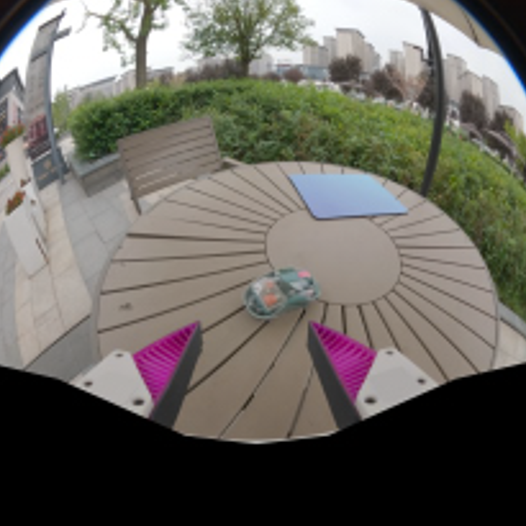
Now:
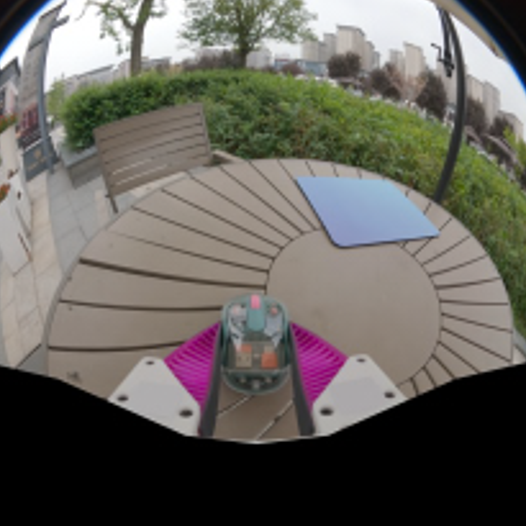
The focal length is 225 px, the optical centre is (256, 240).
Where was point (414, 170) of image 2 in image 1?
[406, 168]
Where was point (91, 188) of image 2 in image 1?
[105, 196]
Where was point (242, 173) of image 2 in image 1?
[248, 173]
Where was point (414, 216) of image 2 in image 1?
[385, 199]
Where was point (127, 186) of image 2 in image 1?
[147, 189]
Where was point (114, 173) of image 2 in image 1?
[137, 178]
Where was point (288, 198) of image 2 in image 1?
[282, 190]
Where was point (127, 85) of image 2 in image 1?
[134, 98]
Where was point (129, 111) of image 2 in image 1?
[139, 123]
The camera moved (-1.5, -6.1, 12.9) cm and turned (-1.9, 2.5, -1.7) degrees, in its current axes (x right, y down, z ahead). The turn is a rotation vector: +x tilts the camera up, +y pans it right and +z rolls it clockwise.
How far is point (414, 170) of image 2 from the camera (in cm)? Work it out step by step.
Same point in image 1: (406, 168)
Lens distortion: too large to triangulate
Estimated depth ≈ 116.6 cm
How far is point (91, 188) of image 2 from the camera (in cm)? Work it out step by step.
Same point in image 1: (105, 196)
Lens distortion: too large to triangulate
Estimated depth ≈ 201.9 cm
